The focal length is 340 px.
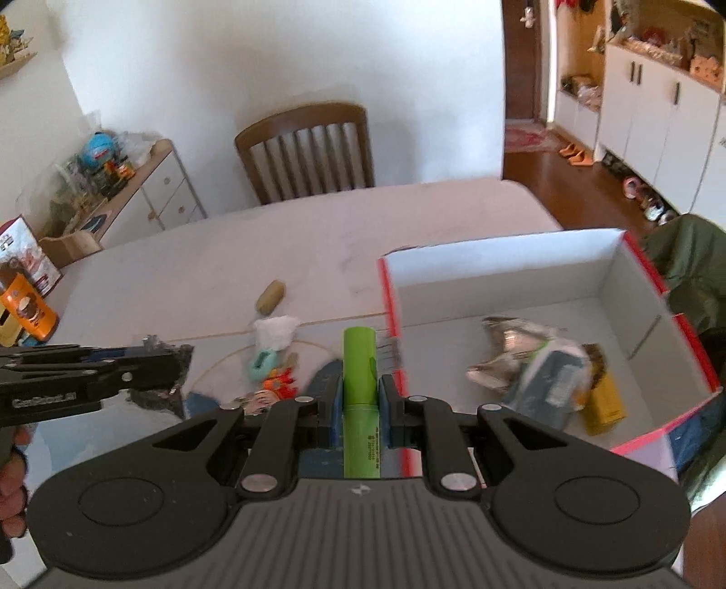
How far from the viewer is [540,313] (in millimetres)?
365

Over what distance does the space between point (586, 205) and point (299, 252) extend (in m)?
1.958

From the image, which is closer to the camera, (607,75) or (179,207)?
(179,207)

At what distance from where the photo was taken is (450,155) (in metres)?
1.234

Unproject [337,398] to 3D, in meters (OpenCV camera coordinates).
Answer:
(-0.008, 0.033, 0.112)

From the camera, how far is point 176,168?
3.639ft

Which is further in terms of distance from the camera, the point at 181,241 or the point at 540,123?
the point at 540,123

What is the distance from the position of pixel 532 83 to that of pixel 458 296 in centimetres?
306.5

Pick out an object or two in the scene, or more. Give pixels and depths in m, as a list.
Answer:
- yellow packet (604, 403): 0.247 m
- green tube (361, 390): 0.134 m
- red box (635, 281): 0.274 m

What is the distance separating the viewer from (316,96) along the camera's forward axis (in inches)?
40.75

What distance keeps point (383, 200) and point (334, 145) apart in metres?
0.654

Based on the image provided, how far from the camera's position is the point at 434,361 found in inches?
13.84

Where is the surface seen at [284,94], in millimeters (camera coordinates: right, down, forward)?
(-265, -734, 1016)

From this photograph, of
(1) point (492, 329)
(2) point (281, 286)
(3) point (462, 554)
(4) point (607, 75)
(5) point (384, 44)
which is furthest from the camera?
(4) point (607, 75)

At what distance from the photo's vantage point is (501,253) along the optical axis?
1.036 feet

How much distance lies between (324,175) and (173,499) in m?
1.235

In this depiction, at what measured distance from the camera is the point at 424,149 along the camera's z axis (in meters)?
1.217

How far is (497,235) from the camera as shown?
1.539 feet
